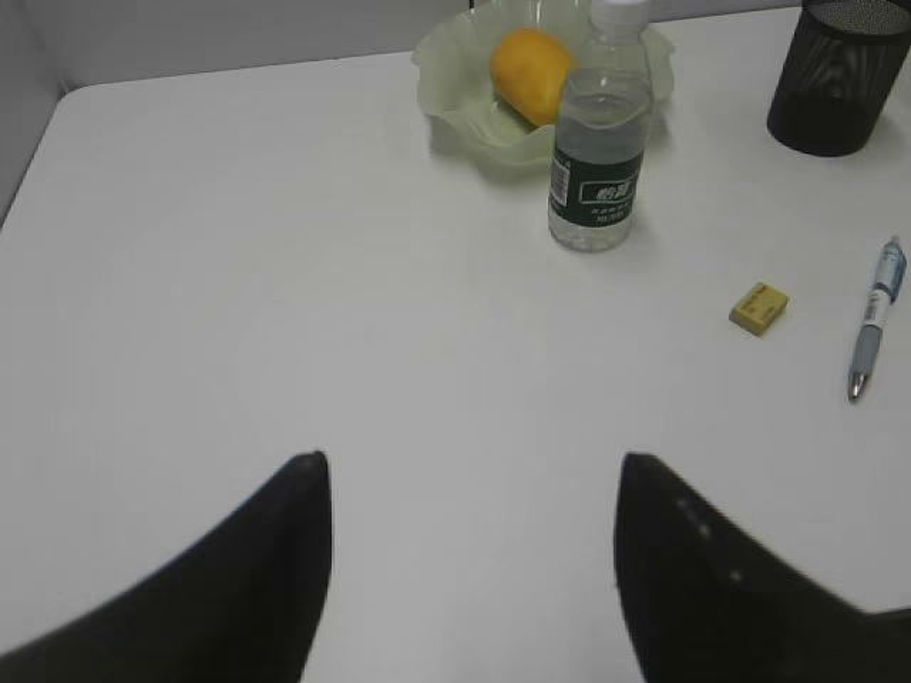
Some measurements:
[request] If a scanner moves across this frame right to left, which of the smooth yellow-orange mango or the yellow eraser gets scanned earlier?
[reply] the yellow eraser
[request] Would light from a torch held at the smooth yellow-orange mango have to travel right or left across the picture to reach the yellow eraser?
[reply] right
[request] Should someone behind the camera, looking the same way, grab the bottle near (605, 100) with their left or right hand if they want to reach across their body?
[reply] left
